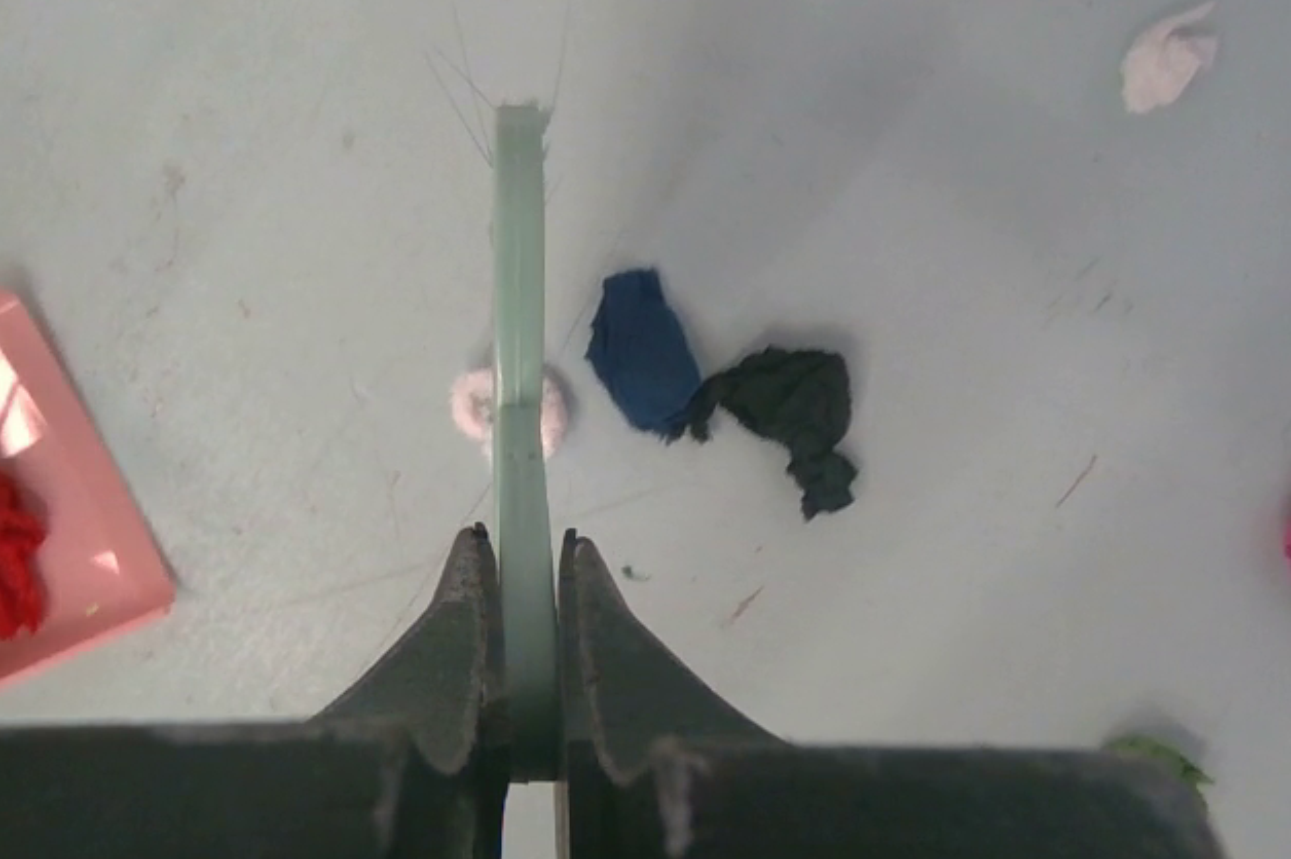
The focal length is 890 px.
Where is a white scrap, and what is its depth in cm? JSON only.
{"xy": [1170, 50], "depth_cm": 32.0}
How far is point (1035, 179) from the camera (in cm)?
33.3
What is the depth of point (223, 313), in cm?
35.0
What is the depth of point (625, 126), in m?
0.336
